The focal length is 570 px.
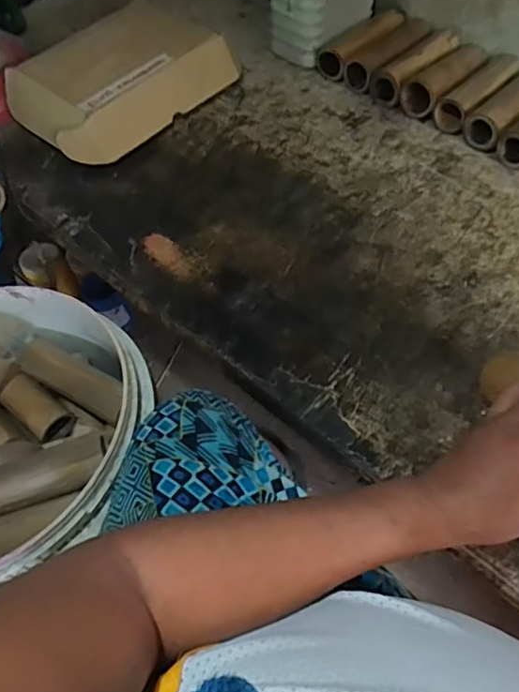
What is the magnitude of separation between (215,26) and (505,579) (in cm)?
99.1

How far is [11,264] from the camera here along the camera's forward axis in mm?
1282

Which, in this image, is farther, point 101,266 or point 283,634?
point 101,266

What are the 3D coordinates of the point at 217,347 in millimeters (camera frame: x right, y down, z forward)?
(-48, 2, 655)

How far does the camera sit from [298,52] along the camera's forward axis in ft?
3.139

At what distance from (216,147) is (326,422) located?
1.583ft

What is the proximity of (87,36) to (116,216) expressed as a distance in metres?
0.305

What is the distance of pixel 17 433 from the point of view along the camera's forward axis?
79.1cm

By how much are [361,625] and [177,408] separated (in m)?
0.311

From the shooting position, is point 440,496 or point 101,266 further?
point 101,266

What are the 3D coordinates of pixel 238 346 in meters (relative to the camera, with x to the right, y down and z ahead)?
(-0.024, 0.001, 0.659)

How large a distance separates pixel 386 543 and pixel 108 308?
97.9cm

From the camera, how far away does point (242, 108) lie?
91.9cm

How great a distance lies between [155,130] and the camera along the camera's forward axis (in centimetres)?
86.2

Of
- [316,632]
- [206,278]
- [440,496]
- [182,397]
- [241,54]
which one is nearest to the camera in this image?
[316,632]

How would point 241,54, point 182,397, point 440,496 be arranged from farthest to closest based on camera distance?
point 241,54
point 182,397
point 440,496

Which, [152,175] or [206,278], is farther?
[152,175]

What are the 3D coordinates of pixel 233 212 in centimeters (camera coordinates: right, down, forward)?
(-3.6, -18.2, 78.3)

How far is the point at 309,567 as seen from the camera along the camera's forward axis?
375mm

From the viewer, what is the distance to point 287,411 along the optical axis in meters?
0.613

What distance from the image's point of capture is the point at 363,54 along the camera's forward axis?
2.927 feet

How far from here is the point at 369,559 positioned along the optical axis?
1.269ft

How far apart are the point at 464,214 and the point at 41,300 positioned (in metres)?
0.588
